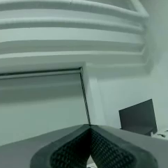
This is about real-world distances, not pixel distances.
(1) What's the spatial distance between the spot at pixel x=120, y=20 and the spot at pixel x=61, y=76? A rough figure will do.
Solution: ~1.3m
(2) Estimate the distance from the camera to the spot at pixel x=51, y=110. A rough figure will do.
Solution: ~1.2m
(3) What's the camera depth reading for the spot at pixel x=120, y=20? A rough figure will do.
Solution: ~1.4m
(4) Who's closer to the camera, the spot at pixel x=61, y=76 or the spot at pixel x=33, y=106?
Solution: the spot at pixel x=33, y=106
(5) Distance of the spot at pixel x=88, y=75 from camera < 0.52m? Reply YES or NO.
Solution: NO
